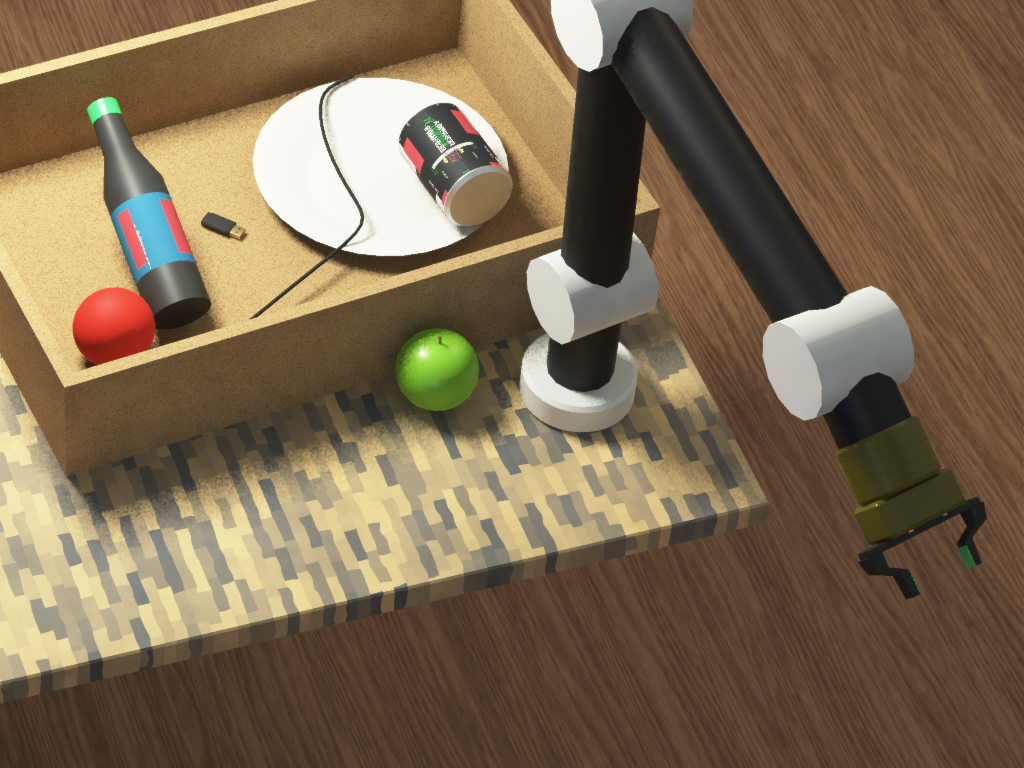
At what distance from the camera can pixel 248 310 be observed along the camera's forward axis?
3.186 m

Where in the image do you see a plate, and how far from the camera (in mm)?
[362,162], 3330 mm

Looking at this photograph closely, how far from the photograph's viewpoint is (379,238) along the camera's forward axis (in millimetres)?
3253

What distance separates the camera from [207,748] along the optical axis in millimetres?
3658

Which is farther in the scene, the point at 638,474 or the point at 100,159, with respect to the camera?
the point at 100,159

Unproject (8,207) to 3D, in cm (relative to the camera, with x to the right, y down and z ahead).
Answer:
(-48.9, -17.1, 325.1)

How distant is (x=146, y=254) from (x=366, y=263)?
0.230 meters

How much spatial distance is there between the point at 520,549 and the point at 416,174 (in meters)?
0.442

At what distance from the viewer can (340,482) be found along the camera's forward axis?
3055 millimetres

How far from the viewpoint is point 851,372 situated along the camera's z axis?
263.6cm

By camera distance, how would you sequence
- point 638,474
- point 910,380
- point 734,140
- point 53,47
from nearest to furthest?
point 734,140
point 638,474
point 910,380
point 53,47

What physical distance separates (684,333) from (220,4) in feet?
2.698

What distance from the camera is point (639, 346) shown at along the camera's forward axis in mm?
3202

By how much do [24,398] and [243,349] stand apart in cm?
22.3

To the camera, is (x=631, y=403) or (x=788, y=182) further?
(x=788, y=182)

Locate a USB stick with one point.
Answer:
(222,225)

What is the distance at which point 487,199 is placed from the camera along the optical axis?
323.5 cm

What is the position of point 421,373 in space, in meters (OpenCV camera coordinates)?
(-0.083, -0.010, 3.075)

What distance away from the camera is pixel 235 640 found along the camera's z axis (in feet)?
9.659
